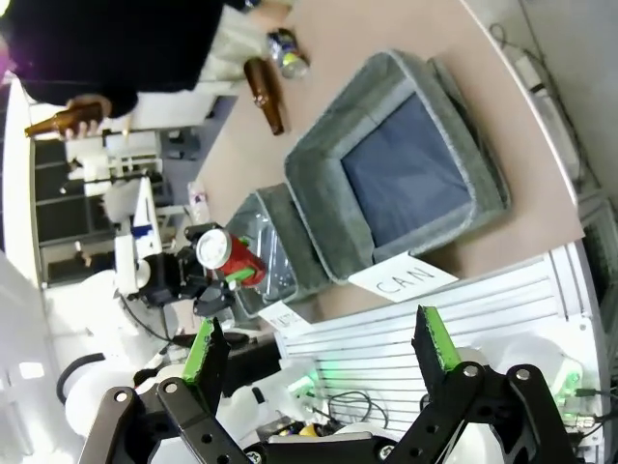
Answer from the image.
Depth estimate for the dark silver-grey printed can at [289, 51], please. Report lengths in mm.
The dark silver-grey printed can at [289, 51] sits about 609 millimeters away.

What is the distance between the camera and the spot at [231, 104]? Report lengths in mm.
The camera is 2817 millimeters from the spot at [231, 104].

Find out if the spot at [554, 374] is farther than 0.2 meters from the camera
Yes

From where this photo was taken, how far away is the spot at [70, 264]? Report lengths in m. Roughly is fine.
Roughly 4.86 meters.

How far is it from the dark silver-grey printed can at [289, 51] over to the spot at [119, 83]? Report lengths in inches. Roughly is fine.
They're about 19 inches apart.

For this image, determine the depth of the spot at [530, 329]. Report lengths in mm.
Roughly 485 millimeters from the viewpoint.

